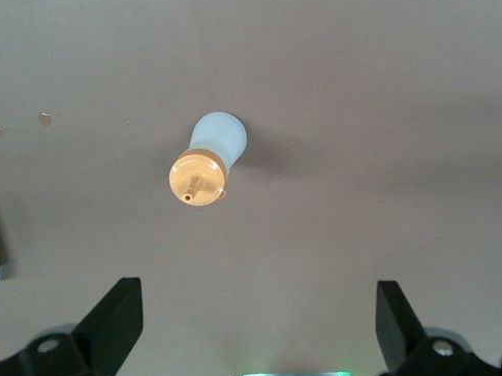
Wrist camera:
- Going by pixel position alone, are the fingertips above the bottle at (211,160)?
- No.
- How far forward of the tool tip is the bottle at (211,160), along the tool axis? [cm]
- 21.1 centimetres or so.
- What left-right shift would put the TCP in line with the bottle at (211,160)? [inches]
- It comes to 2.3 inches left.
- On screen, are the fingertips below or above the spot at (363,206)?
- The fingertips appear below the spot at (363,206) in the photo.
